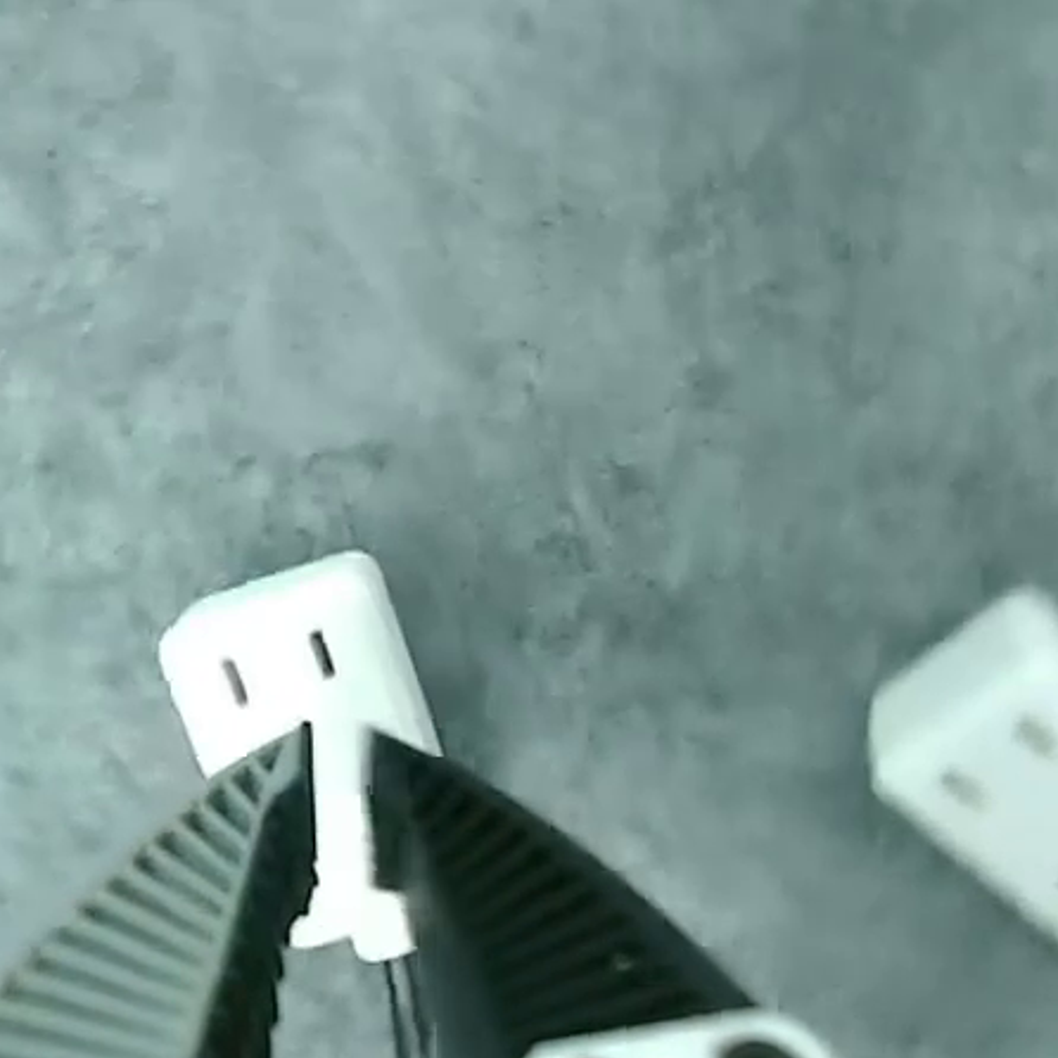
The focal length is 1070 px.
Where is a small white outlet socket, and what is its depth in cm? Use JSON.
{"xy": [300, 674], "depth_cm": 14.7}
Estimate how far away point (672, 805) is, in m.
0.162
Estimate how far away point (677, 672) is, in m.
0.162
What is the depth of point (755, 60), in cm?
15.9
